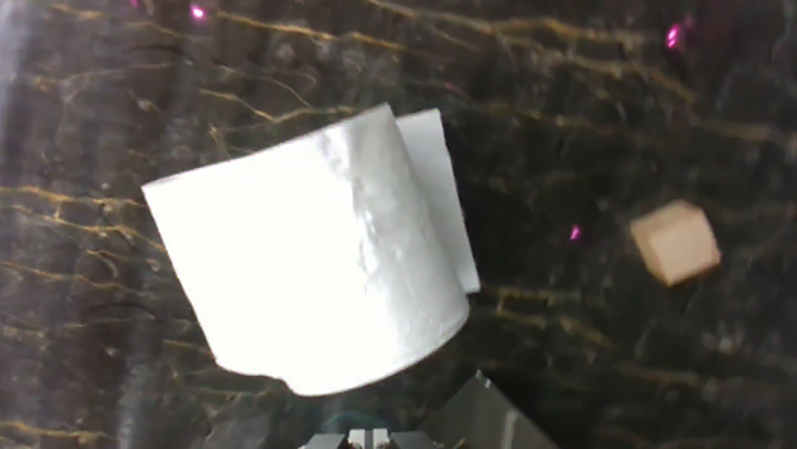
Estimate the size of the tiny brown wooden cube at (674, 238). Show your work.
Physical size: about 4.0 cm
Edges: (660, 207), (691, 275)
Size in pixels = sqrt((691 - 660)^2 + (275 - 207)^2) = 75 px
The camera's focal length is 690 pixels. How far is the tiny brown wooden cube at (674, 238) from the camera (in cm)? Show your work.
Distance = focal length * physical size / size in pixels = 690 * 4.0 / 75 = 36.8 cm
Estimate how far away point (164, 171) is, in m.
0.372
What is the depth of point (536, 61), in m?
0.354
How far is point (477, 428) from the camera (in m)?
0.400
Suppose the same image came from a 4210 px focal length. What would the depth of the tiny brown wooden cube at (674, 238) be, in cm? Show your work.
Distance = focal length * physical size / size in pixels = 4210 * 4.0 / 75 = 224.5 cm
